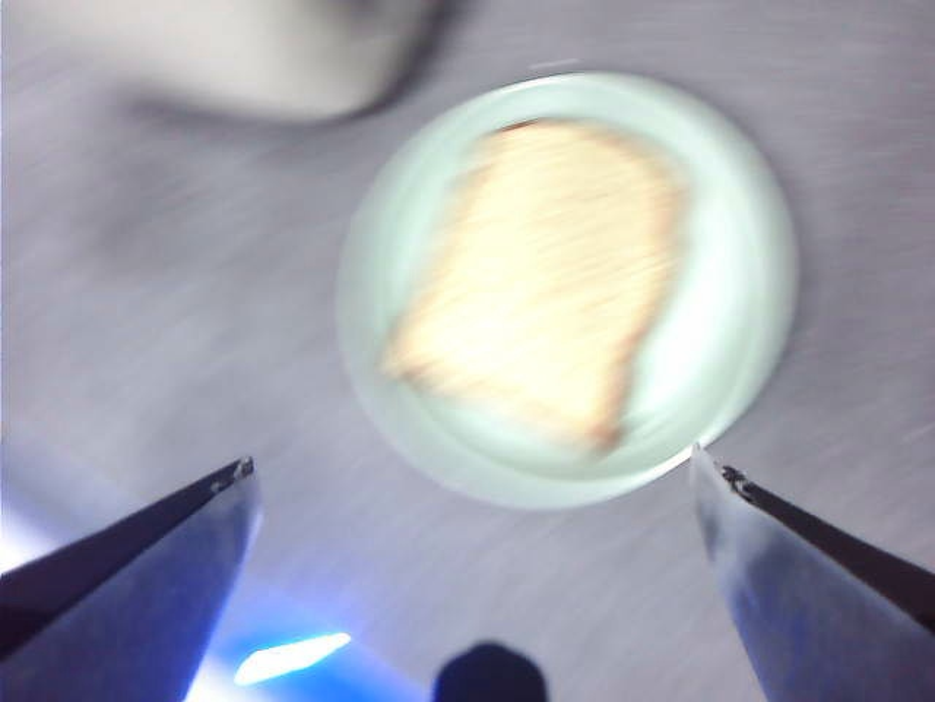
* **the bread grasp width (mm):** 110
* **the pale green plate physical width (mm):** 227
